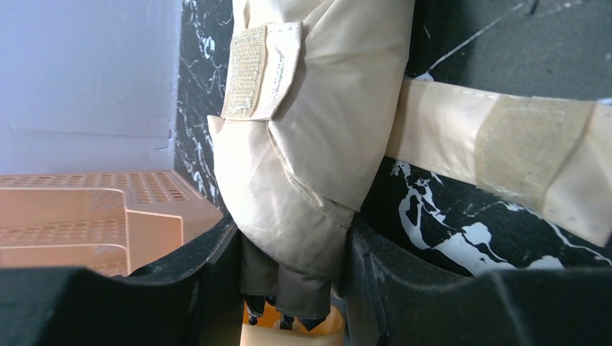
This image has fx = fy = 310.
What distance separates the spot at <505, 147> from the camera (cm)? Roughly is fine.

9

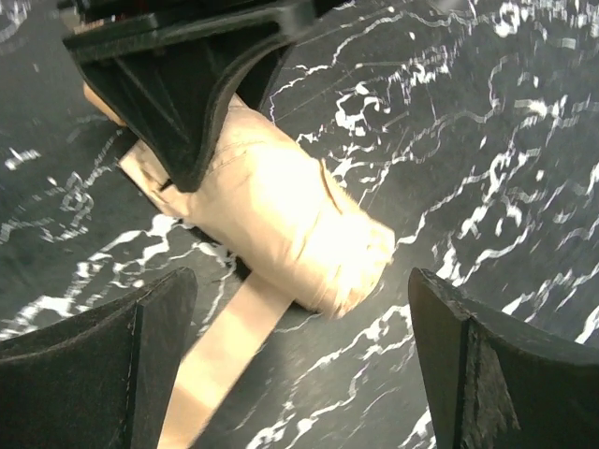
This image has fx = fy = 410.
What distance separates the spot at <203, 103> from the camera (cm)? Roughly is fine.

17

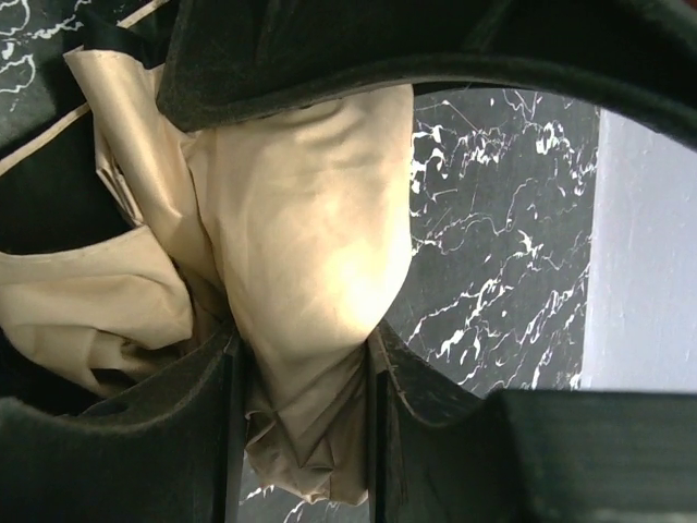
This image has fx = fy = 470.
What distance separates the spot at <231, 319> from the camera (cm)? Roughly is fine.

13

